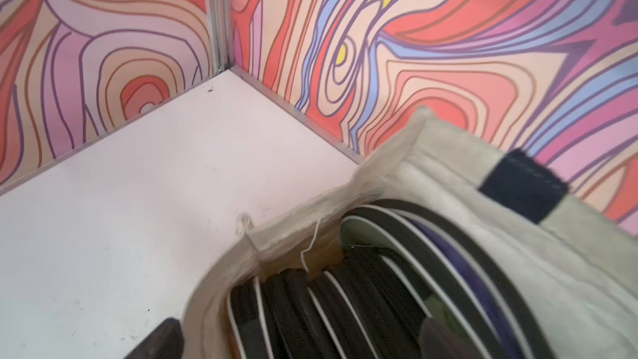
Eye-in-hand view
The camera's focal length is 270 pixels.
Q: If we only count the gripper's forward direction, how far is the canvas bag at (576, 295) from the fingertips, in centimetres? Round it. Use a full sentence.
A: In the pointing direction, the distance still to close between the jaws and the canvas bag at (576, 295) is 6cm.
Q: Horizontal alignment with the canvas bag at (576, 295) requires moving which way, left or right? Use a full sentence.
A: With respect to the fingers, the canvas bag at (576, 295) is located on the right.
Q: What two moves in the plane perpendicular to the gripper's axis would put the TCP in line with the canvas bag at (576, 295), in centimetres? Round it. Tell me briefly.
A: The gripper should go 17cm to the right and 4cm down.
